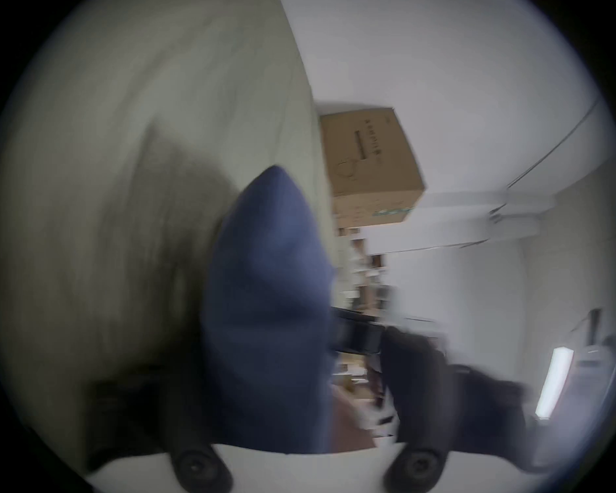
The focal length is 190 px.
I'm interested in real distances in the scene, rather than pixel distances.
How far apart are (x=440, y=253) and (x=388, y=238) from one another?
1362mm

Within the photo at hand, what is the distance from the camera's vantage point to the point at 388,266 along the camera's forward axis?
3540 millimetres

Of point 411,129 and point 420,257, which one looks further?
point 420,257

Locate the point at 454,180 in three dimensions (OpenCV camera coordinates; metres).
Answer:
(1.682, -0.771, 1.634)

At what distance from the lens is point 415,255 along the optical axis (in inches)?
136.38

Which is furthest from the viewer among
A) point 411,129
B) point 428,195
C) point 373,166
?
point 428,195

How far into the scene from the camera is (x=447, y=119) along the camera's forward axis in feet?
2.759

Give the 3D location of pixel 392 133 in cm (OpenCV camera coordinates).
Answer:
(47.7, -64.0, 85.8)

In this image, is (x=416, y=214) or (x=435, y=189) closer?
(x=435, y=189)

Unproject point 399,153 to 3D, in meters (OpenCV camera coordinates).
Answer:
(0.483, -0.491, 0.829)

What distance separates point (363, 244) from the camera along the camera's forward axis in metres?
1.957

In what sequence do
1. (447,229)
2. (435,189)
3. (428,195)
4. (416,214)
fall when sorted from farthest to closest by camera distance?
(447,229), (416,214), (428,195), (435,189)

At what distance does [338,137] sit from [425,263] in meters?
3.503

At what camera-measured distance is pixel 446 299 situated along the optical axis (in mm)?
3155

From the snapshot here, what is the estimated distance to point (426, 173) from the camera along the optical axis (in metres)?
1.586

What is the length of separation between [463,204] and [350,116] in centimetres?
229.5

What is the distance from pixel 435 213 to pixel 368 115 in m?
2.407

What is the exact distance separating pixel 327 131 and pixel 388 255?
317.0 centimetres

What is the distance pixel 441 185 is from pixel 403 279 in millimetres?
2180

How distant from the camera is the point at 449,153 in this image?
1.203m

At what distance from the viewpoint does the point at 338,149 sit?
0.904 m

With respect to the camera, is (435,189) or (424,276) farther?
(424,276)

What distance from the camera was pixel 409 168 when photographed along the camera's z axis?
2.636ft
